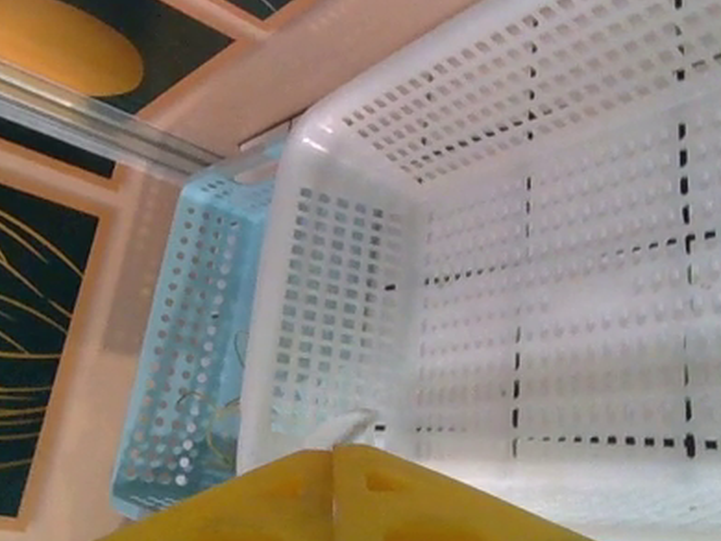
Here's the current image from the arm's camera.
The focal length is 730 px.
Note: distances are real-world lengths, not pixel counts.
1. What's the length of the vector from the spot at pixel (x=74, y=362) to the spot at pixel (x=391, y=298)?
40.0cm
2. For this image, is the spot at pixel (x=407, y=167) less than 30cm away from the camera?
no
3. Check whether the distance from the camera to the spot at pixel (x=391, y=298) exceeds 20cm.
yes
4. Could you estimate how far the spot at pixel (x=629, y=418) is from the camera?
37.0cm
5. Looking at this photo, would you say the spot at pixel (x=250, y=263) is nearer to the camera than the spot at pixel (x=514, y=98)?
no
6. How far from the camera would you say the spot at pixel (x=48, y=307) is?
73.0cm
7. How far is the spot at pixel (x=407, y=167) from the spot at pixel (x=48, y=307)?
42.9cm
8. Could you work out the distance between the spot at pixel (x=250, y=263) and the spot at pixel (x=629, y=418)?
42.1cm
